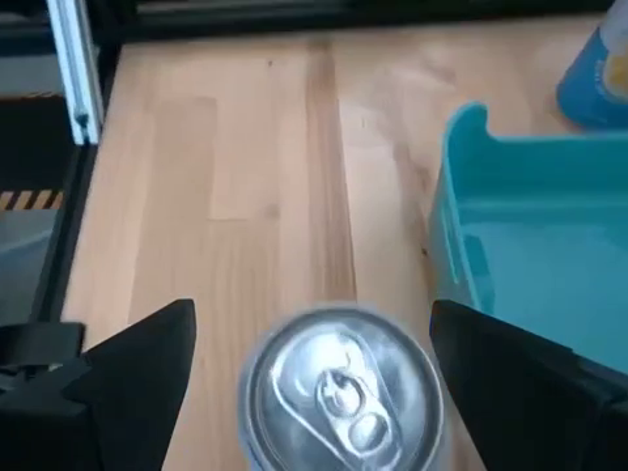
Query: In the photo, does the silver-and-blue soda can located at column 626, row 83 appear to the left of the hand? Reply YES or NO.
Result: NO
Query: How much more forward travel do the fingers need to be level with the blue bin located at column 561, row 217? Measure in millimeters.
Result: 159 mm from the fingertips.
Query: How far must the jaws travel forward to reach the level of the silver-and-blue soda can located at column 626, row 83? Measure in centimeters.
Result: I'd say 17.7 cm.
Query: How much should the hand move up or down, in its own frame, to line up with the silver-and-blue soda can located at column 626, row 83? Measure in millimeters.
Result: Go 54 mm up.
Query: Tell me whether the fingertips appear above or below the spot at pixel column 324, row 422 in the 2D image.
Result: In the 2D image, the fingertips are above the spot at pixel column 324, row 422.
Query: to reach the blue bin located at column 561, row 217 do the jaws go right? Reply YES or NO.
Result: YES
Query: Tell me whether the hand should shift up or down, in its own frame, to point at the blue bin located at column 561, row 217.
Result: It's down in the gripper's frame.
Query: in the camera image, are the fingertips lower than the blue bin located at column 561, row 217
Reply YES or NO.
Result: YES.
